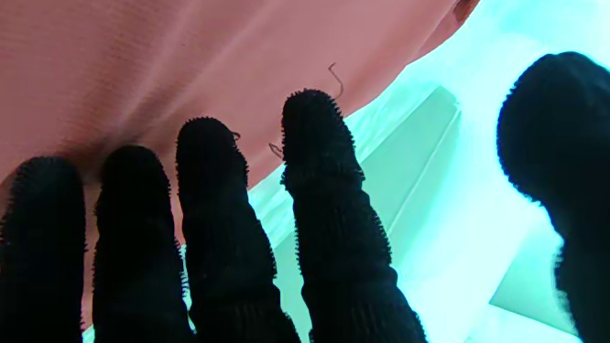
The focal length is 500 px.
> The spot at (x=468, y=60) or the spot at (x=332, y=277), which one's closer?
(1) the spot at (x=468, y=60)
(2) the spot at (x=332, y=277)
(2)
> Check: the spot at (x=421, y=177) nearer than 200 mm to camera?
(1) Yes
(2) No
(2)
> Distance of the spot at (x=27, y=298) from the lens?
(1) 32 mm
(2) 90 mm
(3) 53 mm
(4) 19 mm
(2)
> what's the real distance the spot at (x=468, y=60) to the spot at (x=23, y=241)
(1) 127 mm
(2) 546 mm
(3) 264 mm
(4) 62 mm
(2)
> How far is the spot at (x=332, y=277) from the spot at (x=27, y=298)?
(1) 10 mm
(2) 18 mm
(3) 59 mm
(4) 33 mm
(3)
> How far does the spot at (x=64, y=59) lie from the point of view of this shot?
(1) 108 mm
(2) 73 mm
(1)
> The spot at (x=228, y=294) is how far from the camera?
(1) 104 mm
(2) 158 mm
(1)
